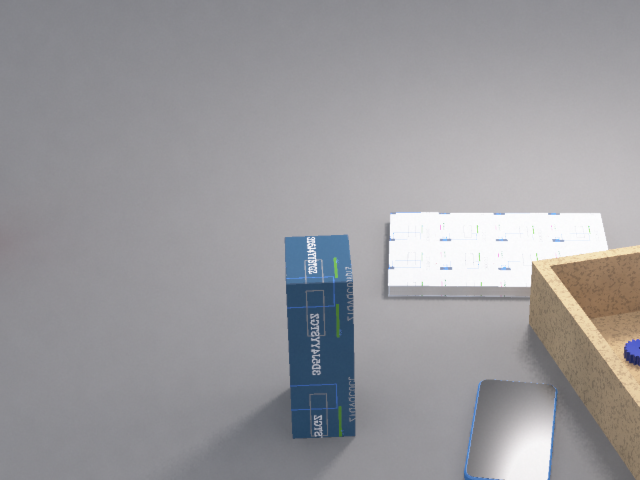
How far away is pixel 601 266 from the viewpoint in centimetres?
155.4

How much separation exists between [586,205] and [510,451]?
0.51 meters

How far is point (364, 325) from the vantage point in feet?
5.21

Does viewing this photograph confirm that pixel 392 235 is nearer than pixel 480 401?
No

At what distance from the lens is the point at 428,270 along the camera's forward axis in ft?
5.43

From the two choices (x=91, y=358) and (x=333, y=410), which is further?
(x=91, y=358)

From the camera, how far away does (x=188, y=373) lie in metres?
1.52

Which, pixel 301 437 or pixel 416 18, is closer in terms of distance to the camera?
pixel 301 437

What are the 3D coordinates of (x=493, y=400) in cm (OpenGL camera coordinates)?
(16.6, -15.4, -145.1)

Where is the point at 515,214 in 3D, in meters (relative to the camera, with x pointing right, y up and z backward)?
(0.227, 0.030, -1.763)

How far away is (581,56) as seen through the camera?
2.21m

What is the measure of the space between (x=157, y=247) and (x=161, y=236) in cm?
2.6

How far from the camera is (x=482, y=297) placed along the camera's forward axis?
5.351 ft

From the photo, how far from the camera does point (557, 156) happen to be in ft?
6.31

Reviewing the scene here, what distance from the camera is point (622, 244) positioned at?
1723 mm

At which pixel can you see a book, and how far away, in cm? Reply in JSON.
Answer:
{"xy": [482, 250], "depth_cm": 169.2}

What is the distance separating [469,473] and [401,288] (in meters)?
0.32

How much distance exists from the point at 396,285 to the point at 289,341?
290 millimetres
